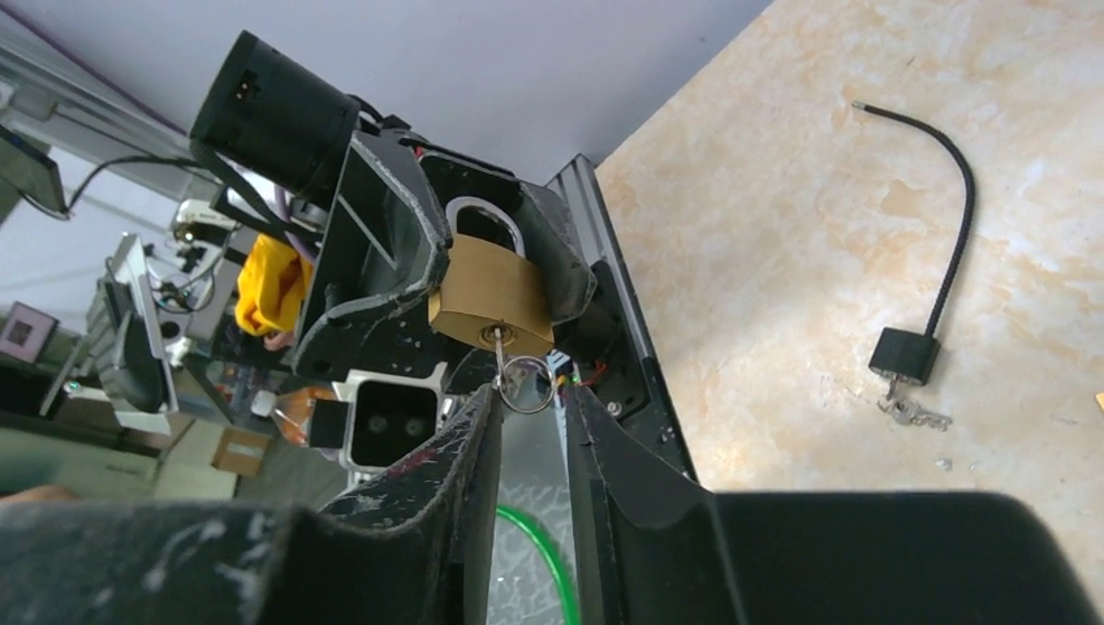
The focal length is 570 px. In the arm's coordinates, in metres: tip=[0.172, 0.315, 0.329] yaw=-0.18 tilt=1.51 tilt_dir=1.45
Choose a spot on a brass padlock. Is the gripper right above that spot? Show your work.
Brass padlock: pixel (488, 298)
Where the gripper would land: (907, 568)
Error right in the picture ≈ -0.001 m
Error up in the picture ≈ 0.023 m
Picture right, in the arm's axes = (cos(yaw), sin(yaw)) = (cos(-0.18), sin(-0.18)) = (0.984, -0.179)
Picture up, in the arm's axes = (-sin(yaw), cos(yaw)) = (0.179, 0.984)
Move = error right × picture right + error up × picture up = -0.001 × (0.984, -0.179) + 0.023 × (0.179, 0.984) = (0.003, 0.023) m
Target = tip + move = (0.172, 0.315) + (0.003, 0.023) = (0.175, 0.338) m
Length of the move = √(0.003² + 0.023²) = 0.023 m
Lined up (within 0.02 m)? 0.023 ≥ 0.02, so no
